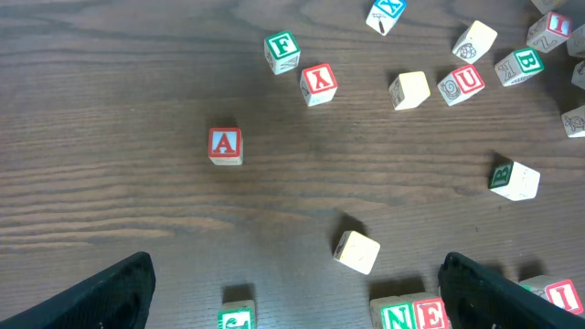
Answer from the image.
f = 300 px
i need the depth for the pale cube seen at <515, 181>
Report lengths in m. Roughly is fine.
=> About 0.30 m.
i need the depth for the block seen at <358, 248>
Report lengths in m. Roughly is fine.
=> About 0.27 m.
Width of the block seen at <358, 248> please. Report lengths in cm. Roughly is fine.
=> About 4 cm.
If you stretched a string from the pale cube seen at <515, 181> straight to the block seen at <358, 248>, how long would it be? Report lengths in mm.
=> About 181 mm.
